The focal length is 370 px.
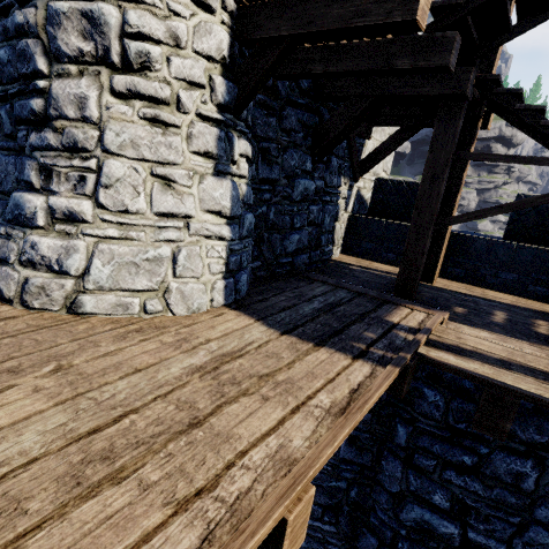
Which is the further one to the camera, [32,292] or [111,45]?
[32,292]

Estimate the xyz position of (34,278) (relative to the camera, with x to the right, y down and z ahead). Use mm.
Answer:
(-2557, 50, 3751)

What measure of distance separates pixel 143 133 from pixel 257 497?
3424 mm

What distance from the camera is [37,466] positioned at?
1.96m

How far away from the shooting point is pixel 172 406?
2.65m

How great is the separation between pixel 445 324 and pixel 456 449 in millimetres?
1780

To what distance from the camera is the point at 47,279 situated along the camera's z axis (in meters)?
3.74

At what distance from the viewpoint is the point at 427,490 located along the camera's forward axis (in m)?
4.55

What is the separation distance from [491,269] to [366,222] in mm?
2919

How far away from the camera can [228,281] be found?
4.86 meters

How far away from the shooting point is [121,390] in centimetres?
274

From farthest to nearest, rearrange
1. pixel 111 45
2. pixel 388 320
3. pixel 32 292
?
pixel 388 320
pixel 32 292
pixel 111 45

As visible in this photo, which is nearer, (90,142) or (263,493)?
(263,493)

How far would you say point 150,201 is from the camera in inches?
155

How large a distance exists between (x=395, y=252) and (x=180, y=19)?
704 centimetres

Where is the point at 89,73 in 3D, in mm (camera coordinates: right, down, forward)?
(-1799, -1939, 3529)

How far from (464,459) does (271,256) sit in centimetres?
390

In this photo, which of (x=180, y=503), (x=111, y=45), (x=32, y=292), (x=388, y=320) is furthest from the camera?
(x=388, y=320)

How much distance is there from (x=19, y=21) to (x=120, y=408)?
3858 mm

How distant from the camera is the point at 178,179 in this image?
4001mm

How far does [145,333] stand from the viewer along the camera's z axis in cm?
369

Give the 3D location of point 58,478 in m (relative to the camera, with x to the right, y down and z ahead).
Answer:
(-1.19, 1.12, 1.91)
